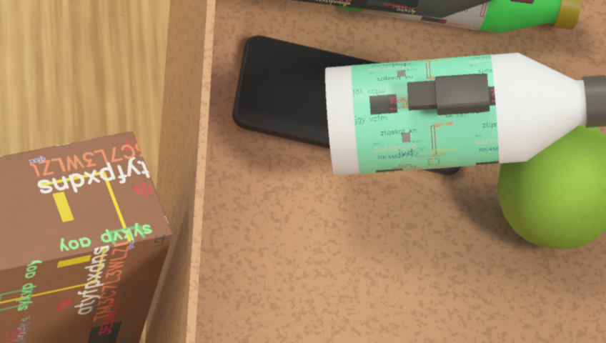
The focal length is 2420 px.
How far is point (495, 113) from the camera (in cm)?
137.7
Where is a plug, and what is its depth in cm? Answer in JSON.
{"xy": [450, 94], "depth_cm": 136.6}
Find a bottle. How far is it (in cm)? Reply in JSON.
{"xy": [453, 140], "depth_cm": 138.3}
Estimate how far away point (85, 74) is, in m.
1.475
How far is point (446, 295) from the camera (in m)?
1.437
